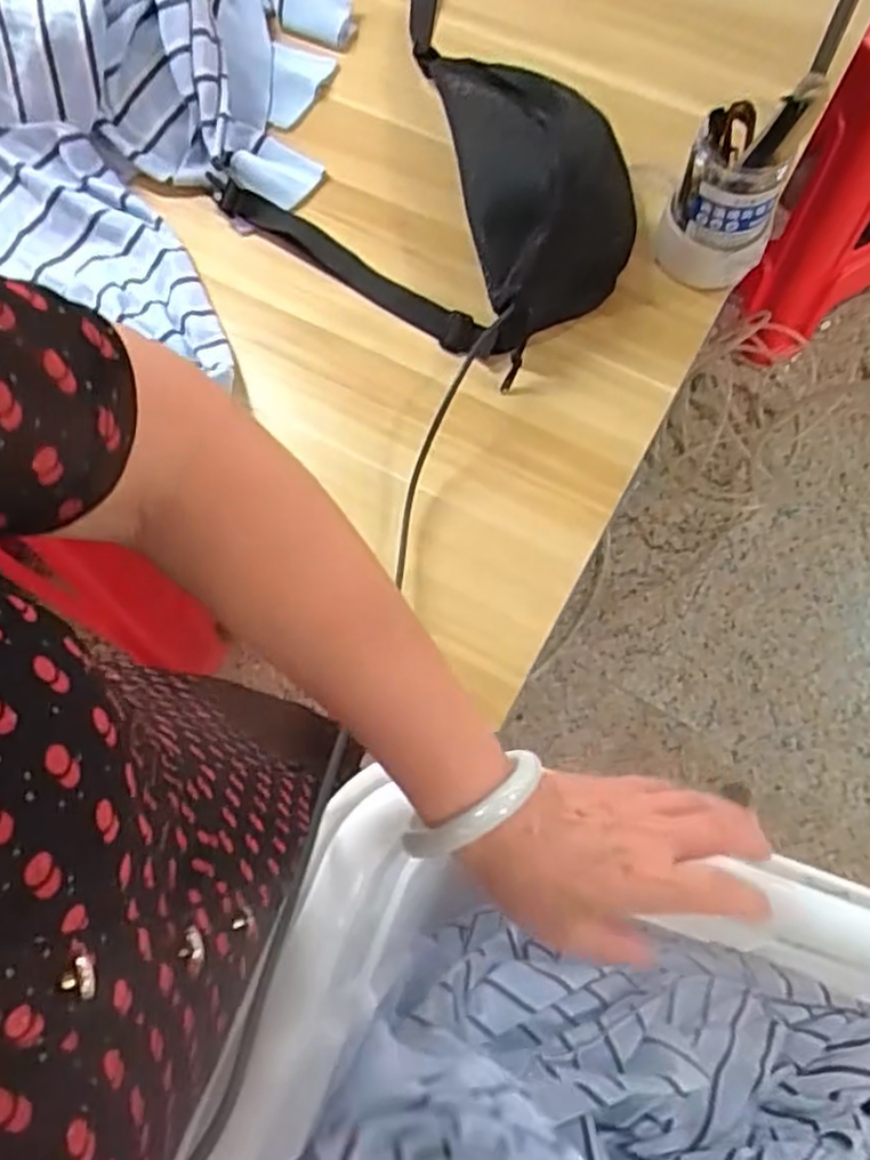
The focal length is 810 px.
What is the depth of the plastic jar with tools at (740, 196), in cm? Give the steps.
Edges: (807, 74), (721, 291)
Physical size ≈ 17.7 cm
Size in the image = √((807 - 721)² + (291 - 74)²) = 233 px
Depth = focal length × physical size / size in the image = 810 × 17.7 / 233 = 61.5 cm
